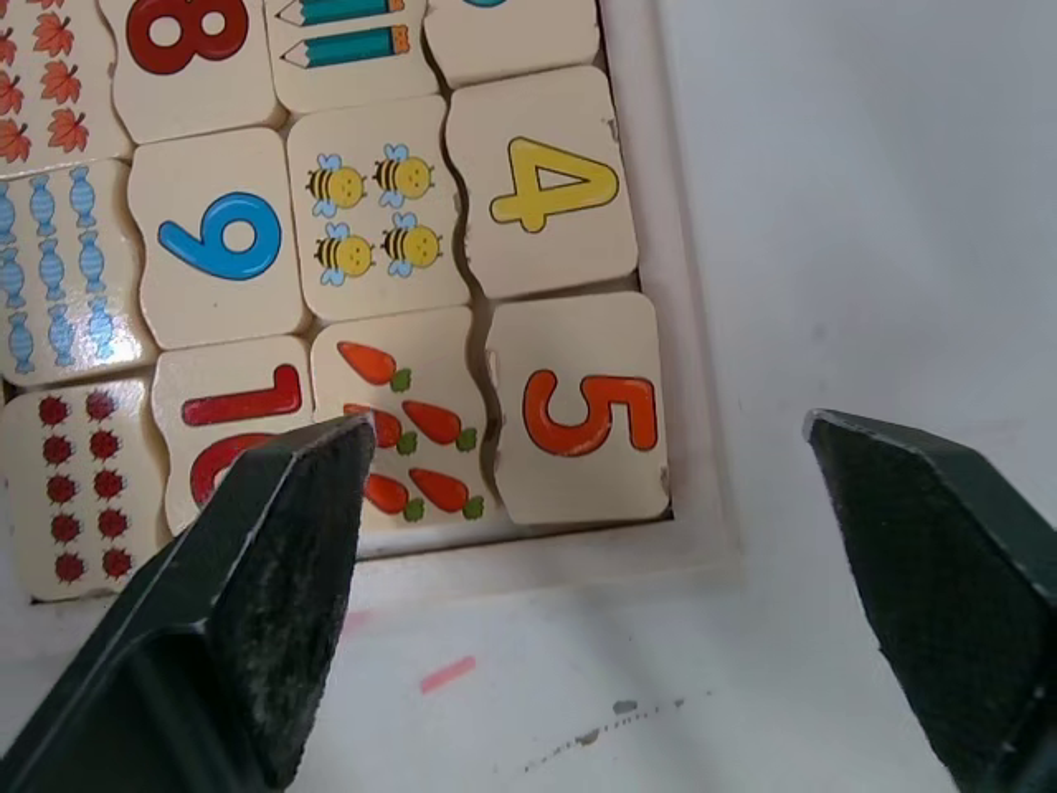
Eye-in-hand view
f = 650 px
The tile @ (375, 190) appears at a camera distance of 4.3 inches.
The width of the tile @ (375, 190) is 1.1 inches.
